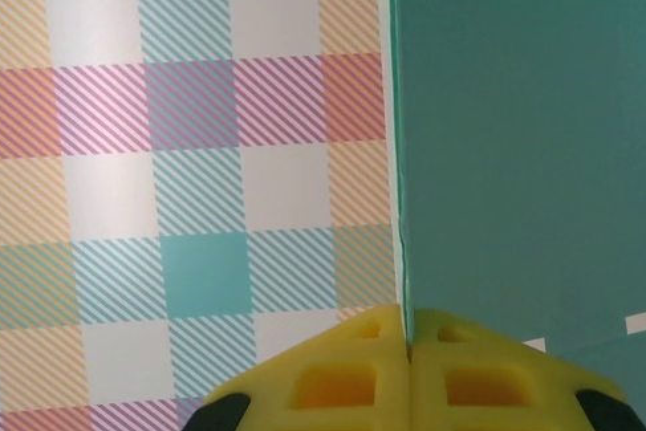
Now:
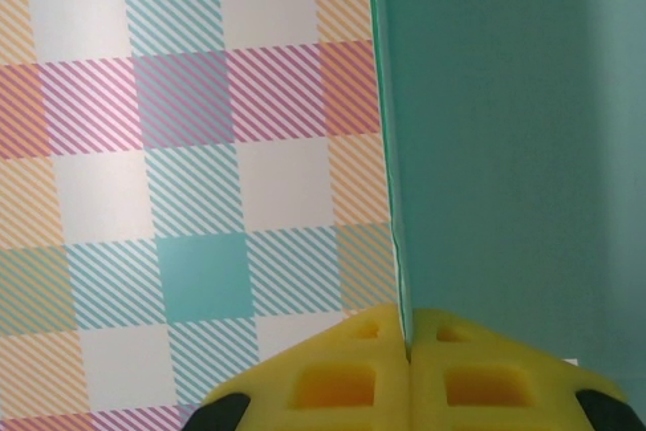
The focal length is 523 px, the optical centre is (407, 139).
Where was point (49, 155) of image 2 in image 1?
[59, 155]
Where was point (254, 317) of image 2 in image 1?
[252, 314]
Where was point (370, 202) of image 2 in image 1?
[366, 205]
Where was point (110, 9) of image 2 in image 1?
[124, 18]
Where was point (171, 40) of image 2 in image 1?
[182, 48]
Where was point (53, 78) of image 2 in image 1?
[67, 82]
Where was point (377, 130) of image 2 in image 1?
[376, 136]
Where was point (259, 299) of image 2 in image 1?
[258, 296]
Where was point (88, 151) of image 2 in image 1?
[97, 152]
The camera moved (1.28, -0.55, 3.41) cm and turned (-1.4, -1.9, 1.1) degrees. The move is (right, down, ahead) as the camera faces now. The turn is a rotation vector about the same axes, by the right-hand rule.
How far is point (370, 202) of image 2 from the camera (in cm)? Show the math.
Match in image 1: (366, 205)
Lens distortion: small
Without the rotation = (366, 205) rotated by (1.4, 1.9, -1.1) degrees = (385, 193)
Shift in x = 385 − 370 = 15 px
Pixels from centre = 385 − 407 = -22 px
Depth = (focal length × move right − pixels from centre × move ahead) ÷ shift = (523 × 1.28 − (-22) × 3.41) ÷ 15 = (669.44 − (-75.02)) ÷ 15 = 744.46 ÷ 15 = 49.6 cm
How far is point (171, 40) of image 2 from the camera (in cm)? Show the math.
Match in image 1: (182, 48)
Lens distortion: small
Without the rotation = (182, 48) rotated by (1.4, 1.9, -1.1) degrees = (200, 40)
Shift in x = 200 − 171 = 29 px
Pixels from centre = 200 − 407 = -207 px
Depth = (focal length × move right − pixels from centre × move ahead) ÷ shift = (523 × 1.28 − (-207) × 3.41) ÷ 29 = (669.44 − (-705.87)) ÷ 29 = 1375.31 ÷ 29 = 47.4 cm
